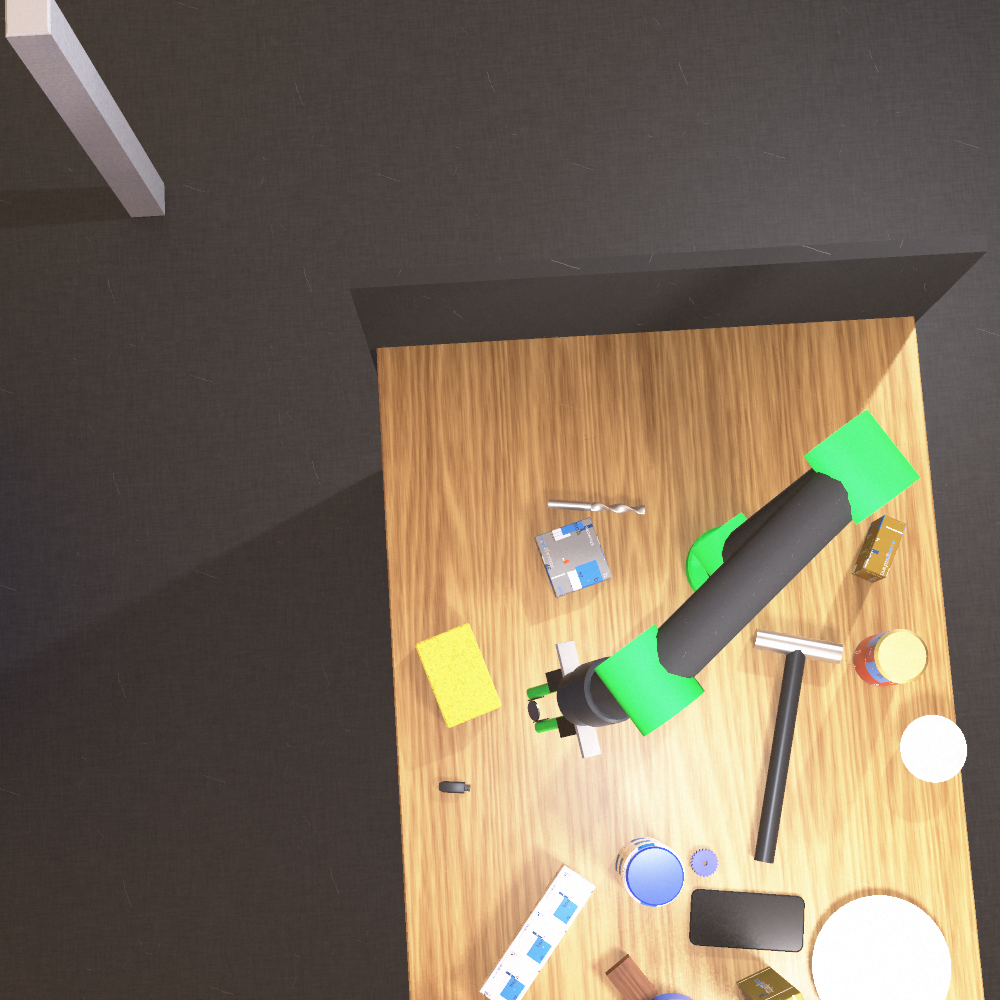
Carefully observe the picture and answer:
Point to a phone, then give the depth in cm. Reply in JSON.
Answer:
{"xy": [747, 920], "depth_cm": 198.9}

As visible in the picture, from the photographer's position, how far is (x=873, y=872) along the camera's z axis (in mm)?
2006

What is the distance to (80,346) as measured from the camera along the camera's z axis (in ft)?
10.007

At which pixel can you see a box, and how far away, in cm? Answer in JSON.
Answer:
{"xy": [879, 549], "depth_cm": 199.4}

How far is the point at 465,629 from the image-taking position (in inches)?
79.25

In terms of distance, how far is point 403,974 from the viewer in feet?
9.448

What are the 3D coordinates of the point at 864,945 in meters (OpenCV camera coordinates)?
(0.454, 0.555, 1.989)

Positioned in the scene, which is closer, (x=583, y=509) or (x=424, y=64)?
(x=583, y=509)

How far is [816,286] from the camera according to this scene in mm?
1937

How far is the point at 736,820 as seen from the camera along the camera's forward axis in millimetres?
2015

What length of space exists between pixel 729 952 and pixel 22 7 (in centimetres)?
163.0

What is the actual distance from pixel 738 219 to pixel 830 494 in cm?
160.8

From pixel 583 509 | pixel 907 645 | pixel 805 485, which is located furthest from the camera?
pixel 583 509

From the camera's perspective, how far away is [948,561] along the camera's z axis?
2.993m

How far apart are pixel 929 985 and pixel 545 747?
55.6 cm

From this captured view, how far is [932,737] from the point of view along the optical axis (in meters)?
2.027

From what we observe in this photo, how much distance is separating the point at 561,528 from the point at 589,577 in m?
0.072

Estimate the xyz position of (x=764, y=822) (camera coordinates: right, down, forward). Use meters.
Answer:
(0.330, 0.403, 1.993)

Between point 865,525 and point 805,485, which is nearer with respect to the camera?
point 805,485
